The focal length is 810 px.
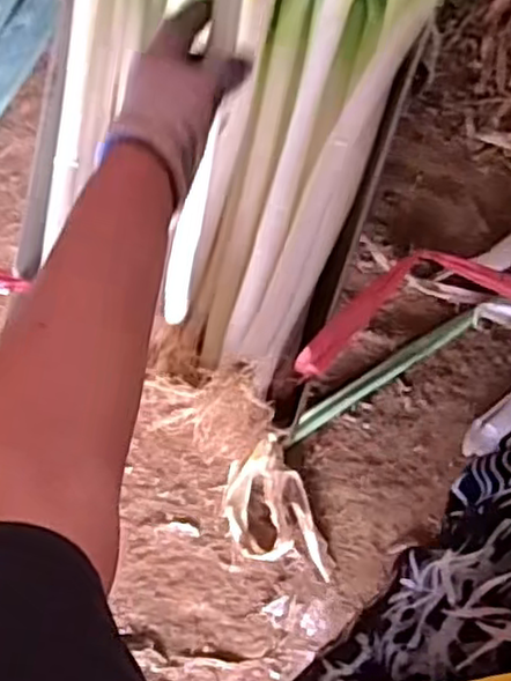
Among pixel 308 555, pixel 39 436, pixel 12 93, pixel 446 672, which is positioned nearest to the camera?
pixel 446 672

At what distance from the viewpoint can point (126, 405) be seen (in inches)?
16.74

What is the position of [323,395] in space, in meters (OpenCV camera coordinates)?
(0.065, 0.054, 0.764)

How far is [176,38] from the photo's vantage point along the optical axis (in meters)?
0.58

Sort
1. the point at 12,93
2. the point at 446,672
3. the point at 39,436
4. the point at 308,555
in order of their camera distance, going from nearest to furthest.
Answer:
the point at 446,672, the point at 39,436, the point at 308,555, the point at 12,93

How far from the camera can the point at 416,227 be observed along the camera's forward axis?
0.78 meters

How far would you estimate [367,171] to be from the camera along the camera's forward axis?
663 mm

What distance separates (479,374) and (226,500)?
10.36 inches

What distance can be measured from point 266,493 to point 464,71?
0.45 meters

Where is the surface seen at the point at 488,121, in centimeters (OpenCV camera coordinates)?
(22.2, -20.6, 77.2)

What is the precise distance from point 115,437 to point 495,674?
0.21m

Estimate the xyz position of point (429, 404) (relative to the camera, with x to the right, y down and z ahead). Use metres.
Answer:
(0.163, 0.060, 0.743)

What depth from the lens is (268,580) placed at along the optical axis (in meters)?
0.75

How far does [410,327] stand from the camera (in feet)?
2.49

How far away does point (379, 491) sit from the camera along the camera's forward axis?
0.73 meters

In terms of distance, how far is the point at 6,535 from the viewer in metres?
0.29

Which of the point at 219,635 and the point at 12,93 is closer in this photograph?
the point at 219,635

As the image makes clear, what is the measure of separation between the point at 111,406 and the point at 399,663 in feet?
0.61

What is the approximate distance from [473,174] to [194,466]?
386 millimetres

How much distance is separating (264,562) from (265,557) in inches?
0.70

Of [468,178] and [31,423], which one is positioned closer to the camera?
[31,423]

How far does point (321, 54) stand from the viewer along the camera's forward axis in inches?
27.23

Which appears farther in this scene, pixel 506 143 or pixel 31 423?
pixel 506 143
